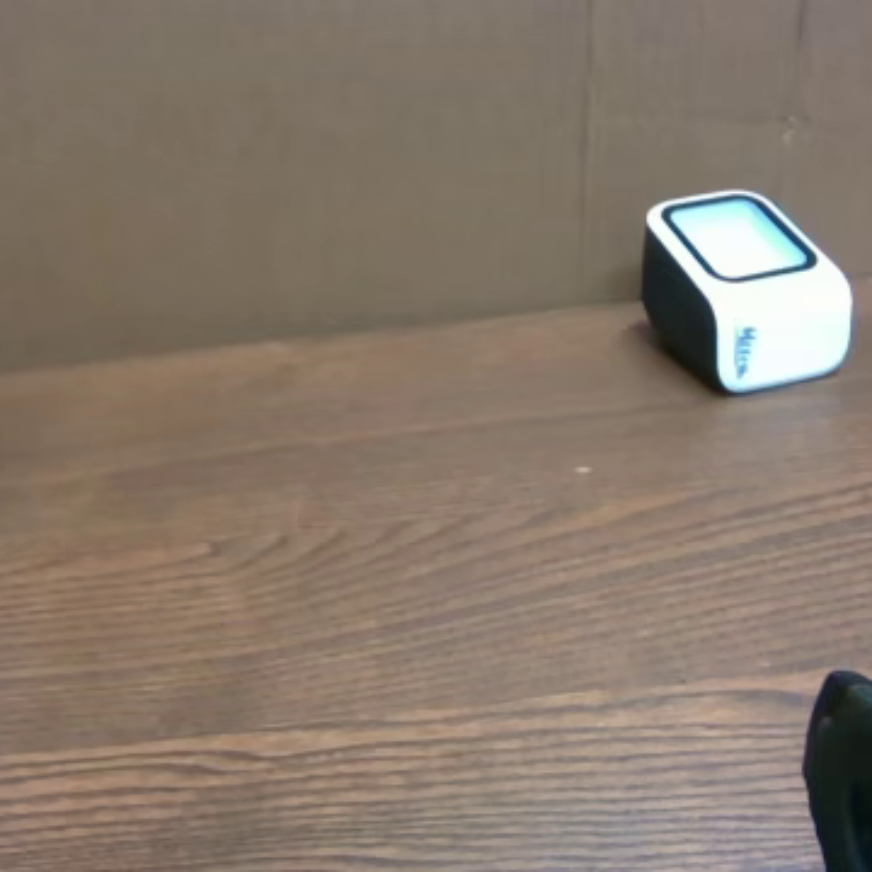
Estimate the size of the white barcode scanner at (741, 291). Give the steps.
Real span ≈ 12.1 cm
Edges: (643, 291), (848, 291)
Span in the image = 848 − 643 = 205 px
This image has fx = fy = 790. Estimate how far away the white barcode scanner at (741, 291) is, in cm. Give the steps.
Distance = focal length × real span / span in the image = 790 × 12.1 / 205 = 46.6 cm
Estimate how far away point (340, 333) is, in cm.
62.6
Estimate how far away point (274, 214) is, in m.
0.590
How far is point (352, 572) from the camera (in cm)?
37.6
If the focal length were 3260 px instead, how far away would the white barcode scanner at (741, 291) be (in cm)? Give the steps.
Distance = focal length × real span / span in the image = 3260 × 12.1 / 205 = 192.4 cm
